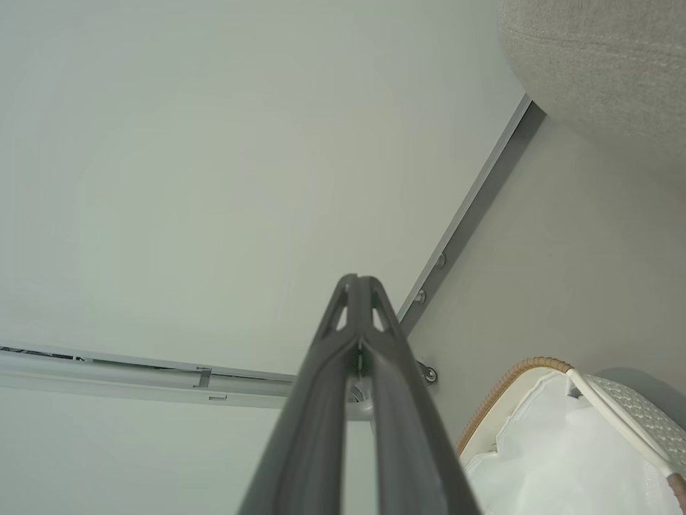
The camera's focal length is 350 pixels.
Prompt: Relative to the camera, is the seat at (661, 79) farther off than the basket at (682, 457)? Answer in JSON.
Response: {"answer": false}

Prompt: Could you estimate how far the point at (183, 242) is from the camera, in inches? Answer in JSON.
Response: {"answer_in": 25.6}

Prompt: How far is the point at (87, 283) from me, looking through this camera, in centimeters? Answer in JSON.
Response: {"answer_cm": 66.1}

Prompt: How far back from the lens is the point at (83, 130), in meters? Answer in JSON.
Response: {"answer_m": 0.515}

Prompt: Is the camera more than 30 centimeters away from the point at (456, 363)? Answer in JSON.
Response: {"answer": true}

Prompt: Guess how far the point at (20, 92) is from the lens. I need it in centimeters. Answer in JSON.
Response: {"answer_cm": 47.0}

